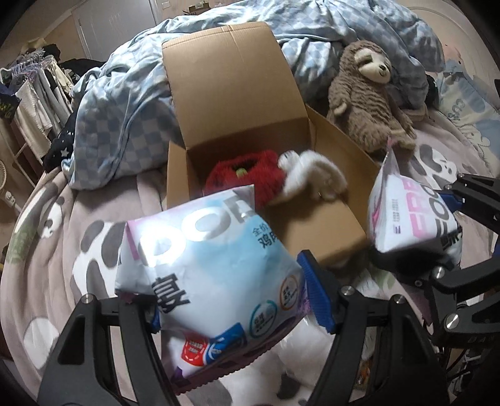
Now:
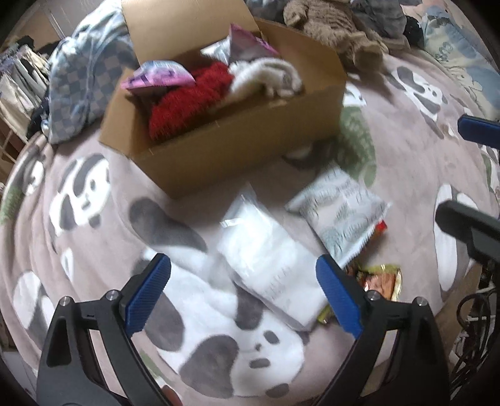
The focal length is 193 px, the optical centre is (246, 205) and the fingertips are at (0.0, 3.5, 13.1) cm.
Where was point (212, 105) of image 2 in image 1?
[265, 203]
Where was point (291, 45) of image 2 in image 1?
[338, 143]
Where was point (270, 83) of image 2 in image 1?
[316, 183]
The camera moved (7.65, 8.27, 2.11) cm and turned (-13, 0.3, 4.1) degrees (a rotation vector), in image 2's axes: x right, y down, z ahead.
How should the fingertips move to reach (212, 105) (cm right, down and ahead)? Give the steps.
Same point in image 1: (265, 203)
Lens distortion: too large to triangulate
Estimated depth ~ 21.6 cm
Right of the camera ~ -4.3 cm
Down from the camera ~ -12.4 cm
From the fingertips = (right, down, depth) - fingertips = (-4.3, -12.4, 21.6) - (0.0, 3.5, 13.1) = (-4.3, -15.9, 8.5) cm
Between the fingers? no
